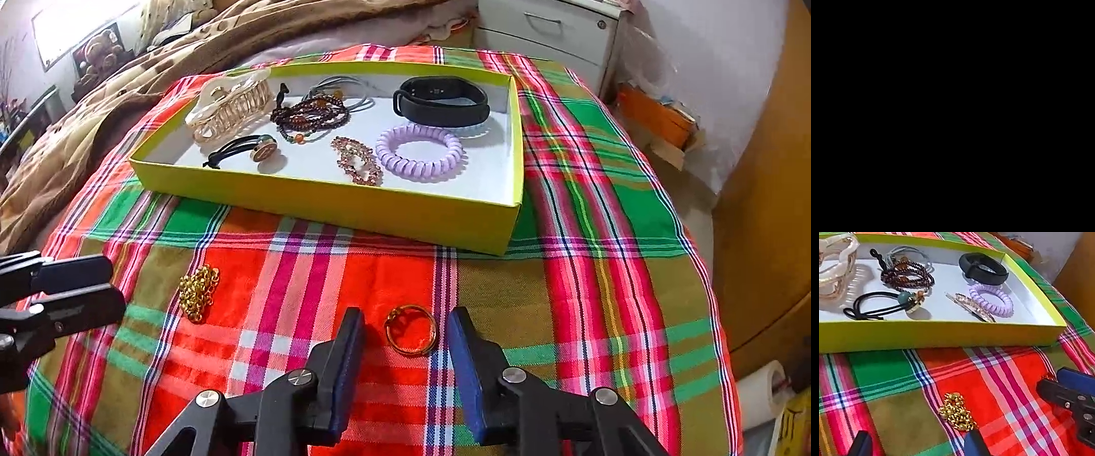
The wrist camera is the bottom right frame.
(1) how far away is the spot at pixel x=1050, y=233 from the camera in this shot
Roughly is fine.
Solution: 125 centimeters
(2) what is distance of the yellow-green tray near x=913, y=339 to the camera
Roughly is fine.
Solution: 18 centimeters
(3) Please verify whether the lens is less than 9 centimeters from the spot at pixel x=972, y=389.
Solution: No
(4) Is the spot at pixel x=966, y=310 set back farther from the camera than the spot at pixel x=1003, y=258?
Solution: No
